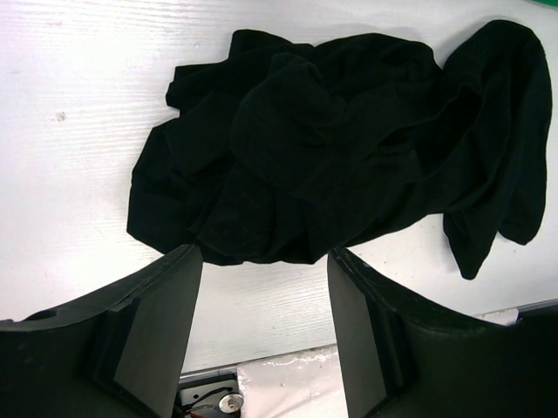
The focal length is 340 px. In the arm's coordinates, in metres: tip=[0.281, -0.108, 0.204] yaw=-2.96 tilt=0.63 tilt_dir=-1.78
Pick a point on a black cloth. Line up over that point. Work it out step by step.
Black cloth: pixel (302, 150)
Going straight down, the gripper lands at: (227, 194)
Gap right in the image ≈ 0.040 m
Gap up in the image ≈ 0.036 m
Image right, in the arm's axes = (cos(yaw), sin(yaw)) = (cos(-2.96), sin(-2.96)) = (-0.984, -0.181)
Image up, in the arm's axes = (-sin(yaw), cos(yaw)) = (0.181, -0.984)
Move = gap right · image right + gap up · image up = 0.040 · (-0.984, -0.181) + 0.036 · (0.181, -0.984) = (-0.033, -0.043) m
Target = tip + move = (0.281, -0.108) + (-0.033, -0.043) = (0.248, -0.151) m
Length of the move = √((-0.033)² + (-0.043)²) = 0.054 m
Lined up before moving (within 0.02 m)? 0.054 ≥ 0.02, so no
